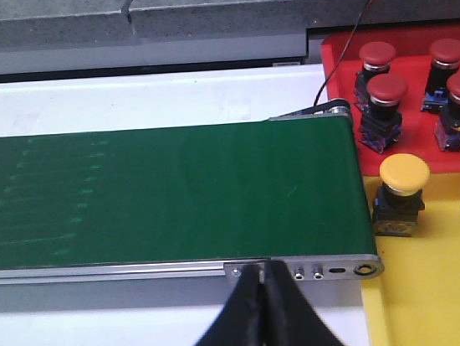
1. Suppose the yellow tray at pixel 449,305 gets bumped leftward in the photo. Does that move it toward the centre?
Yes
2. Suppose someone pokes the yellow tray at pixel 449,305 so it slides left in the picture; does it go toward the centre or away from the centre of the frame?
Toward the centre
